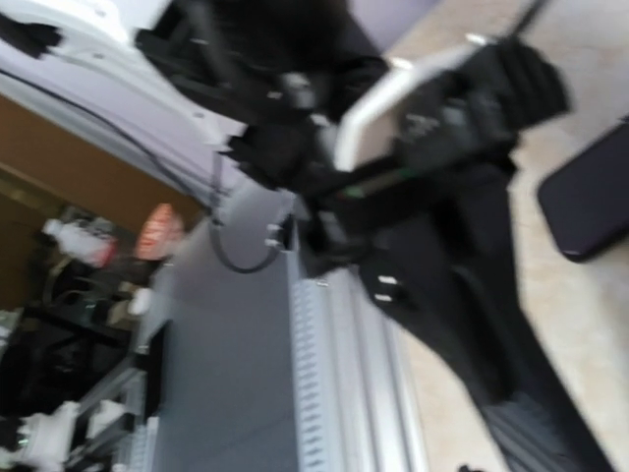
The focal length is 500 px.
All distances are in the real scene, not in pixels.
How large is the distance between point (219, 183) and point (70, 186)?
962 mm

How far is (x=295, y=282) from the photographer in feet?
1.847

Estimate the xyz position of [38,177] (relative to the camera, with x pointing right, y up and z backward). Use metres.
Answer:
(-0.877, 0.190, -1.499)

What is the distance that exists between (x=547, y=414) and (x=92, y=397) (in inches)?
36.34

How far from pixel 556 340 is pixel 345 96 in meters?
0.209

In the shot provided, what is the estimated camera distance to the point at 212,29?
17.9 cm

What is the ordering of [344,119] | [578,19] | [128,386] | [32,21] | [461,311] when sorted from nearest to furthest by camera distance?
[461,311]
[344,119]
[32,21]
[578,19]
[128,386]

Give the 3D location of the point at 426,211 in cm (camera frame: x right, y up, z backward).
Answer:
(4.2, 0.9, -17.7)

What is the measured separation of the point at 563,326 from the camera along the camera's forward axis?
29.8 centimetres

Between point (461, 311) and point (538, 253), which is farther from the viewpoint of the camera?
point (538, 253)

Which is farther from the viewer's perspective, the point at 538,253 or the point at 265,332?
the point at 265,332

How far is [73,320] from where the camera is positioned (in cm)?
332.9

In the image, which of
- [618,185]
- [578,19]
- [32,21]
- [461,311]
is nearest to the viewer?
[461,311]

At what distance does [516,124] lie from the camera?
0.109 m

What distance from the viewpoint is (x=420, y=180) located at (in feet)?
0.598

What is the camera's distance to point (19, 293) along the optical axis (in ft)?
14.057

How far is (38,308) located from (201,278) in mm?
2908

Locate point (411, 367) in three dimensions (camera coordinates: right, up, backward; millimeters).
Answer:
(80, -103, -383)

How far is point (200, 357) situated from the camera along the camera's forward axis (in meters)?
0.662

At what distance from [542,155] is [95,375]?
3.468 metres

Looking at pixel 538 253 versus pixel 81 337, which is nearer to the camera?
pixel 538 253

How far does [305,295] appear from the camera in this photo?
536mm

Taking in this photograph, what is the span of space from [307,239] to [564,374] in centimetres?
20.2
